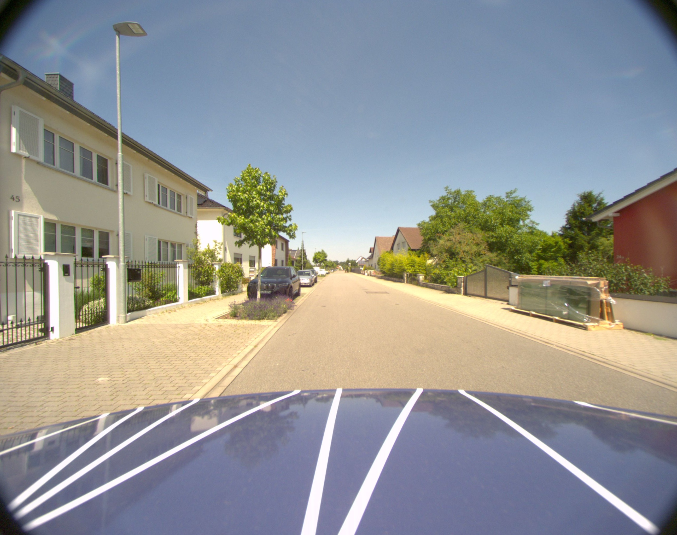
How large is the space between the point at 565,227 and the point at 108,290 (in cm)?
4425

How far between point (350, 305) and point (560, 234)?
3632cm

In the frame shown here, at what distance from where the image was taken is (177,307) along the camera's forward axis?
29.8 ft

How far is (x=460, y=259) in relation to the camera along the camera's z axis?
1577 centimetres

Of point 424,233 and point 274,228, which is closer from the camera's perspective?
point 274,228

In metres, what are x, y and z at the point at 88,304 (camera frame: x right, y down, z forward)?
(-7.41, 1.00, 7.00)

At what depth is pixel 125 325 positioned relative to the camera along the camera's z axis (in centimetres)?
674

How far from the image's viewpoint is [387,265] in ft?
93.3

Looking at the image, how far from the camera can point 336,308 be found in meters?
9.88

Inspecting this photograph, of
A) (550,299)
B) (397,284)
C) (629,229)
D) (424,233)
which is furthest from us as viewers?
(424,233)

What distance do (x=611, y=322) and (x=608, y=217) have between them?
6648 millimetres

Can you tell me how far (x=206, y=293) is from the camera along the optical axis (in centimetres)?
1169

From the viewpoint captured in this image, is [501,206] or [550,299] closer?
[550,299]

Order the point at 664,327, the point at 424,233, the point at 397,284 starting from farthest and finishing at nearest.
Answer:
the point at 424,233
the point at 397,284
the point at 664,327

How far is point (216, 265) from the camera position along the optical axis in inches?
477

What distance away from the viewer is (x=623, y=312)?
555cm

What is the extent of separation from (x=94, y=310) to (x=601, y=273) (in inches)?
537

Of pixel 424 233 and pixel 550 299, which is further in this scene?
pixel 424 233

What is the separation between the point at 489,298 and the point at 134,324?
13.1 meters

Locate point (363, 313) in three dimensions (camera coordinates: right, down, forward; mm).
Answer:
(864, 1575, 8723)

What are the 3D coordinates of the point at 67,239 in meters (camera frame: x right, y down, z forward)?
(-9.34, -1.05, 8.16)

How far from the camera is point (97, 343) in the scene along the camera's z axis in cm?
528

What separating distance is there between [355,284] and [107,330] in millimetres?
18493
